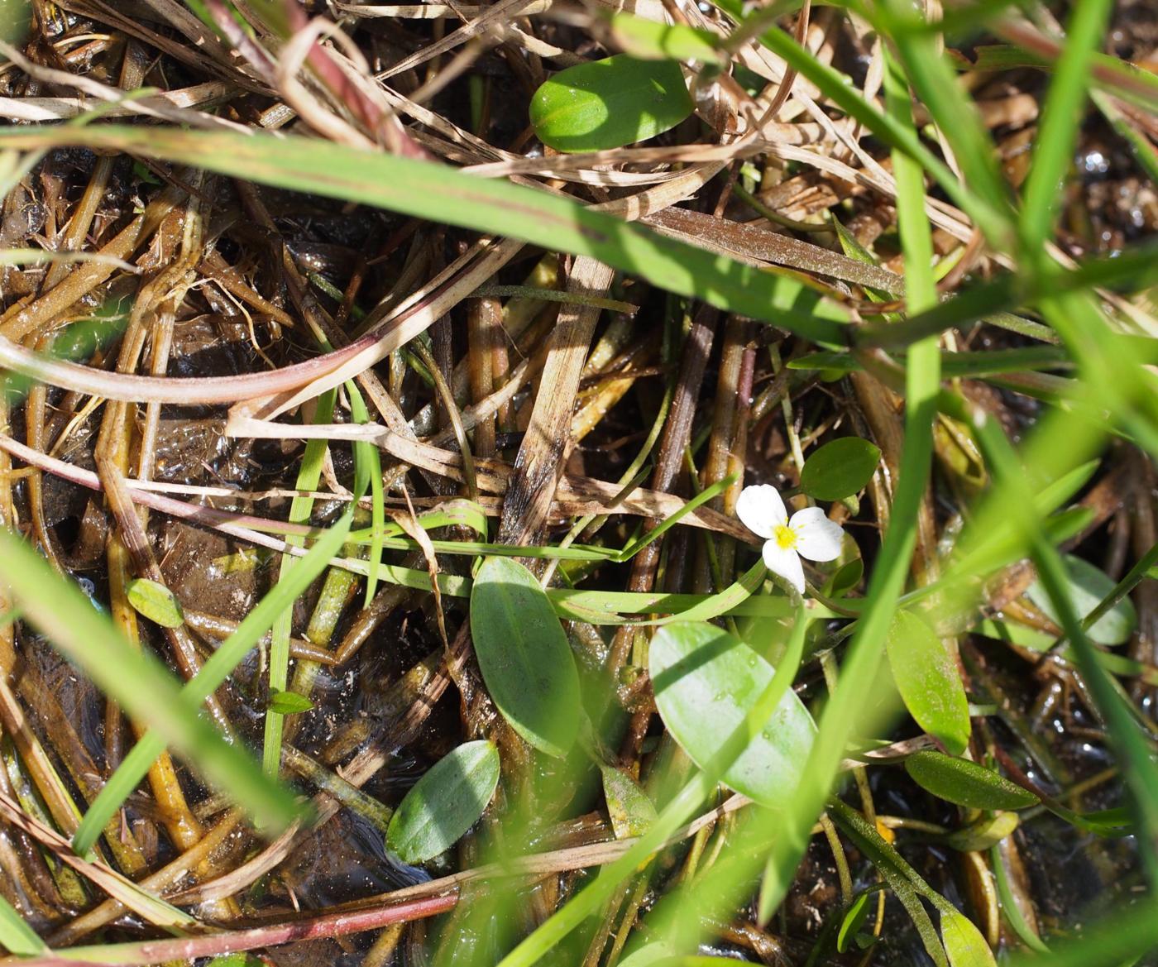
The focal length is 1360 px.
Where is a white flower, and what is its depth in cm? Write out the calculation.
Position in the image: (787, 533)
Opposite edges: (740, 495), (834, 559)
Apparent size = sqrt((834 - 740)^2 + (559 - 495)^2) = 114 px
Actual size ≈ 1.2 cm
Distance from the camera = focal length * actual size / apparent size = 1360 * 1.2 / 114 = 14.3 cm
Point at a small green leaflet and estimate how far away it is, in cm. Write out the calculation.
Position in the image: (523, 654)
Opposite edges: (489, 557), (561, 756)
Apparent size = sqrt((561 - 489)^2 + (756 - 557)^2) = 212 px
Actual size ≈ 2.2 cm
Distance from the camera = focal length * actual size / apparent size = 1360 * 2.2 / 212 = 14.1 cm
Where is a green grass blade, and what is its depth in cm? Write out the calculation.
Position in the image: (286, 567)
Opposite edges: (265, 768), (324, 393)
Apparent size = sqrt((324 - 265)^2 + (768 - 393)^2) = 380 px
Actual size ≈ 4.1 cm
Distance from the camera = focal length * actual size / apparent size = 1360 * 4.1 / 380 = 14.7 cm
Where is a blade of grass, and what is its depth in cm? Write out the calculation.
Position in the image: (899, 519)
Opposite edges: (766, 918), (893, 61)
Apparent size = sqrt((893 - 766)^2 + (918 - 61)^2) = 866 px
Actual size ≈ 7.2 cm
Distance from the camera = focal length * actual size / apparent size = 1360 * 7.2 / 866 = 11.3 cm
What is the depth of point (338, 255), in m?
0.158
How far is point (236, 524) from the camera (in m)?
0.147
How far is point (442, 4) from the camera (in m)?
0.152
